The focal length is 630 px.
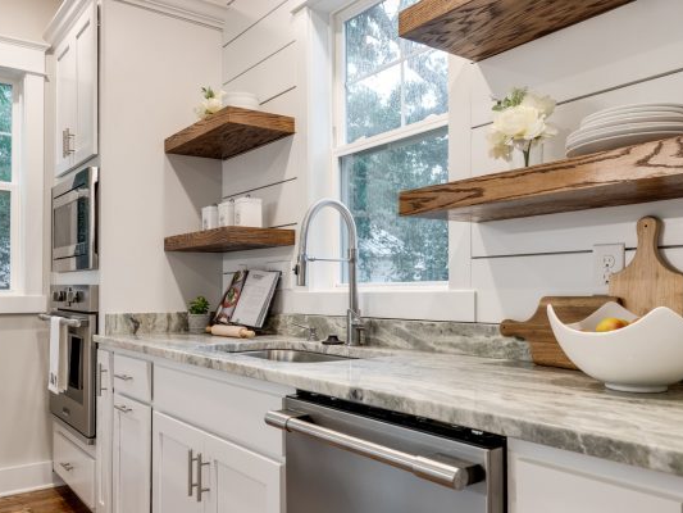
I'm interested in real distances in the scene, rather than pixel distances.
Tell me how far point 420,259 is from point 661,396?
1117 mm

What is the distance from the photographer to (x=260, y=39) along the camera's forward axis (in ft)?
9.26

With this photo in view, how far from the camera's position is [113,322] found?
2.76 m

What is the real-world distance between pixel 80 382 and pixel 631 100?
2510 mm

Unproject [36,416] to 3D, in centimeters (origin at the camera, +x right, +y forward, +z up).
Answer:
(-164, 338, -86)

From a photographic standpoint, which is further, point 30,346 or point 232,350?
point 30,346

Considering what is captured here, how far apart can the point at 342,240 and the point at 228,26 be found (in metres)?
1.33

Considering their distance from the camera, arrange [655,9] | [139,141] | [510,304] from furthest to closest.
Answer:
[139,141] → [510,304] → [655,9]

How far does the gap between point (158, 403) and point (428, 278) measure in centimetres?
101

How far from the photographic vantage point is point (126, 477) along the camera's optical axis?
7.92 feet

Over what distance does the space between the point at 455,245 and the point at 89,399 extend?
1817 mm

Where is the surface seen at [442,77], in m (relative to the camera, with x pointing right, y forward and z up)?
(0.33, 2.07, 0.59)

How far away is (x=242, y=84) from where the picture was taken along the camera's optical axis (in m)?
2.95

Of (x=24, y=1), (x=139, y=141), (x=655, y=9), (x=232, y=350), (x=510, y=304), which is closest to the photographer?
(x=655, y=9)

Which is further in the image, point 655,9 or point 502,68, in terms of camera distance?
point 502,68

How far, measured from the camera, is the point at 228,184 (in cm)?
307

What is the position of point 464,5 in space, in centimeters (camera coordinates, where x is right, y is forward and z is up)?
(29, 146, 58)

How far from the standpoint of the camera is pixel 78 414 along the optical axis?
9.38 feet

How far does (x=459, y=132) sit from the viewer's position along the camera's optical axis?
6.02ft

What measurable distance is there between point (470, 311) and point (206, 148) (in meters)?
1.60

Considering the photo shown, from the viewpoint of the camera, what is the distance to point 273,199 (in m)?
2.70

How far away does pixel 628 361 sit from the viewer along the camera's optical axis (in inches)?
41.5
